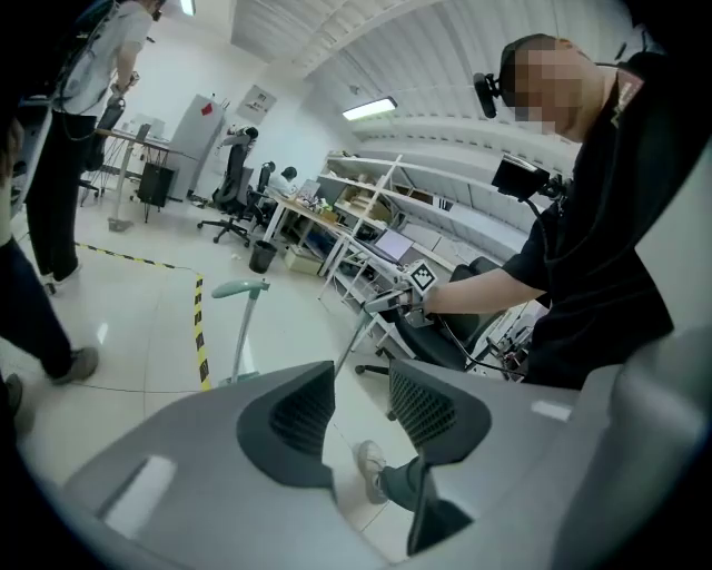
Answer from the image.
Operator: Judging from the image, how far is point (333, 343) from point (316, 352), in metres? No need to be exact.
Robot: 0.2 m
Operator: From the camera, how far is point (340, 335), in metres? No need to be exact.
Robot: 1.4 m
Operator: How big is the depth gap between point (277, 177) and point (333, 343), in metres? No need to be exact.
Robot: 0.9 m
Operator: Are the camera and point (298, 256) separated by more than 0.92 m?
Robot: yes
